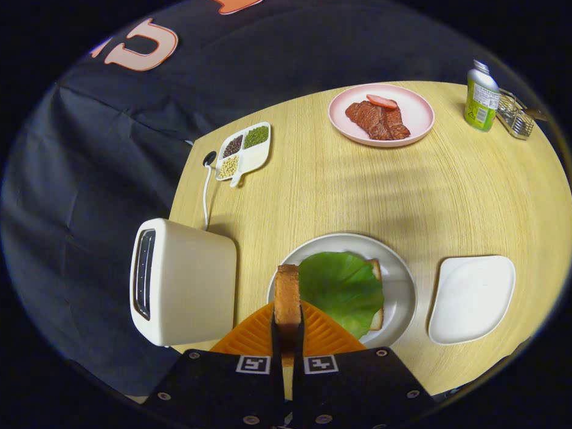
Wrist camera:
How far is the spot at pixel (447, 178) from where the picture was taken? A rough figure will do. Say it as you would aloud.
nine inches
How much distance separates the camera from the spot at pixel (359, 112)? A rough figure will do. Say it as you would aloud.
thirteen inches
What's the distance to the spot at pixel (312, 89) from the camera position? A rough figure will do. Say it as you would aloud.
twenty inches
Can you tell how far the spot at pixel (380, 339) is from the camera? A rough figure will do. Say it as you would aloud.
eight inches
